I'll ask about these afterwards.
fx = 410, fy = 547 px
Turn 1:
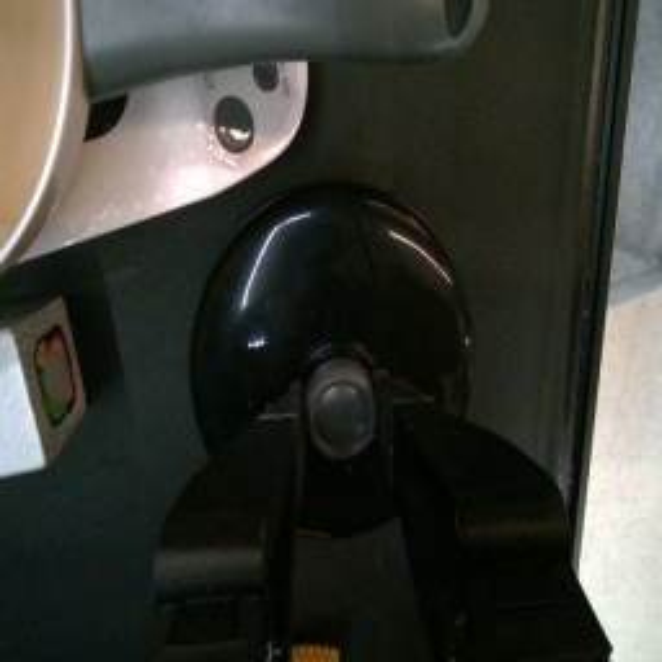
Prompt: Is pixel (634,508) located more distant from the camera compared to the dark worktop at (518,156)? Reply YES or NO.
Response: YES

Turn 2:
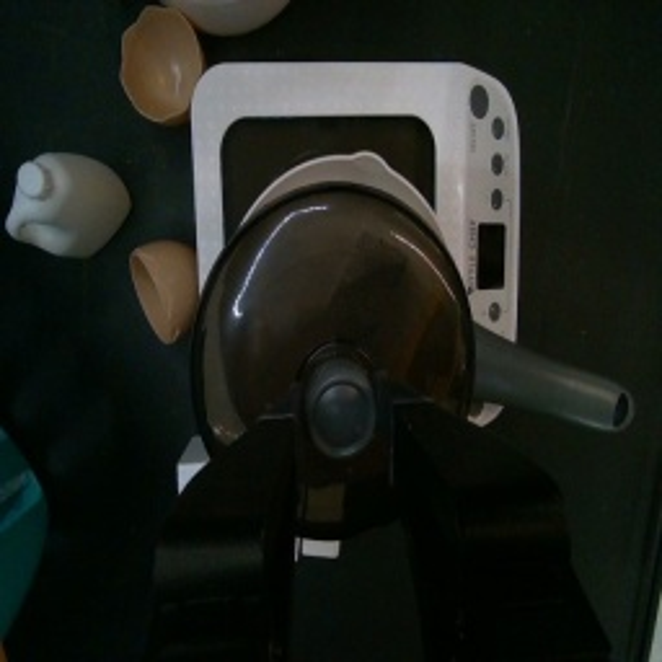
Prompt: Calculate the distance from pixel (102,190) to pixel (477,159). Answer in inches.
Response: approximately 8.2 inches

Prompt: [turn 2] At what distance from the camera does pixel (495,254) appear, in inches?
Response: approximately 9.4 inches

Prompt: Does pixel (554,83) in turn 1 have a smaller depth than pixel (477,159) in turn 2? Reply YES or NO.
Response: YES

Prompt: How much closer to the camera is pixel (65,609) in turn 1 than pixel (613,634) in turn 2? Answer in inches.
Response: 3.8 inches

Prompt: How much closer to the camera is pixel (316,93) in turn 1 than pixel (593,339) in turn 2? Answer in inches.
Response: 4.3 inches

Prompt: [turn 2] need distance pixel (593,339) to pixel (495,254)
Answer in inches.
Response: approximately 3.8 inches

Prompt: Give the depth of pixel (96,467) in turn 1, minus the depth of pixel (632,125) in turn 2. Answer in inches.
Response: -2.7 inches

